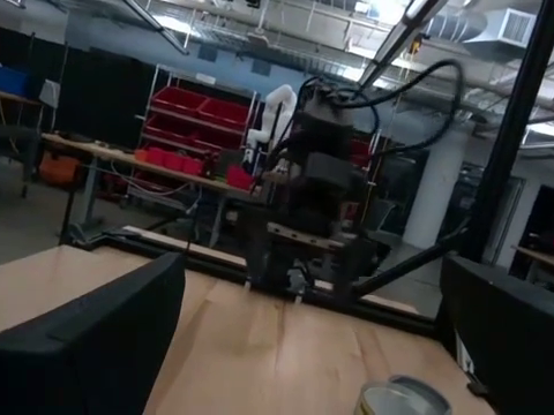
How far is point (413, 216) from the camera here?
520.7 cm

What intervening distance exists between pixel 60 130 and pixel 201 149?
1.414 metres

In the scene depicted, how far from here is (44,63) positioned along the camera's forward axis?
166.90 inches

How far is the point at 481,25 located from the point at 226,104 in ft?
8.846

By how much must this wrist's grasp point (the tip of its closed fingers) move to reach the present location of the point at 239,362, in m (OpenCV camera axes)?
(-0.063, 0.187, 0.389)

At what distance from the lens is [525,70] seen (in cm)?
67.3

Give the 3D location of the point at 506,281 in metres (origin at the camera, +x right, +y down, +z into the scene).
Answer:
(0.053, 0.017, 0.085)

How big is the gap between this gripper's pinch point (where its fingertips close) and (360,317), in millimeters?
724

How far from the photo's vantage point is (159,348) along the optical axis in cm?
9.0

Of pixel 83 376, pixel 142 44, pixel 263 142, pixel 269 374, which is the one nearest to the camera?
pixel 83 376

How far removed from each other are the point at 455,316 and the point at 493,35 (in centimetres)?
442.3

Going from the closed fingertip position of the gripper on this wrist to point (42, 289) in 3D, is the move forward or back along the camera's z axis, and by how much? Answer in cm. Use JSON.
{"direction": "forward", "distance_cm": 34.7}

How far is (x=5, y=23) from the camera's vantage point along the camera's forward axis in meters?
4.629

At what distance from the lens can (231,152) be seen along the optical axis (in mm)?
3384

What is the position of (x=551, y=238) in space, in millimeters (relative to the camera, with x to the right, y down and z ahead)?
(3914, 436, 5173)

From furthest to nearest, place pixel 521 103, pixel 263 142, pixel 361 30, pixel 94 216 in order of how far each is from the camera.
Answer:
pixel 361 30
pixel 94 216
pixel 263 142
pixel 521 103

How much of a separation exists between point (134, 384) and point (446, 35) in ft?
14.856

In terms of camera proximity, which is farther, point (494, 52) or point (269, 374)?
point (494, 52)

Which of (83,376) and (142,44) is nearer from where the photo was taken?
(83,376)

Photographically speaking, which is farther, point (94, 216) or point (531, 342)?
point (94, 216)

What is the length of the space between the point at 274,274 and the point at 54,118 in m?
3.866

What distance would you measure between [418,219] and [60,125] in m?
4.514

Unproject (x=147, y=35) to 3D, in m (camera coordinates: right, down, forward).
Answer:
(-1.734, -2.310, 5.043)

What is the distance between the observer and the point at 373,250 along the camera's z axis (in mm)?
397

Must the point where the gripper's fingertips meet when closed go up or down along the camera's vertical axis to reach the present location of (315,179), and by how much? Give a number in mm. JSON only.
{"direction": "up", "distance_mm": 48}

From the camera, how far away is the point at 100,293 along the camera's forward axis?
3.11 inches

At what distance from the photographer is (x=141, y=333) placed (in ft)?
0.264
